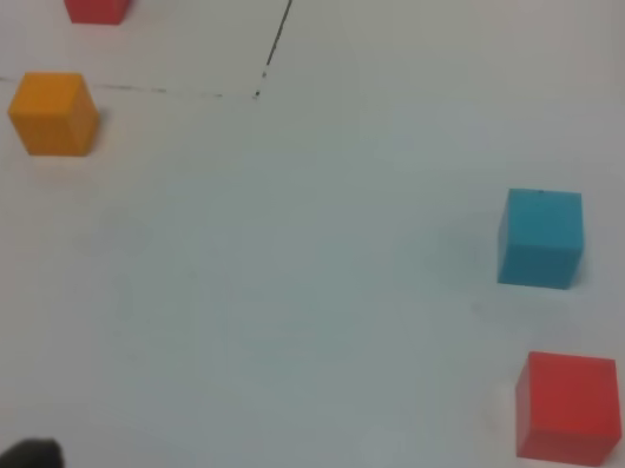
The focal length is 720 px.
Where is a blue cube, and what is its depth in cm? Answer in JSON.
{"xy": [540, 238], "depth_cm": 39.5}
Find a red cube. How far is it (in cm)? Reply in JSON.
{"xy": [570, 407], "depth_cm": 33.7}
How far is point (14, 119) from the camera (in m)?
0.468
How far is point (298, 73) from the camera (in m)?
0.536
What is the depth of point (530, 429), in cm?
33.6
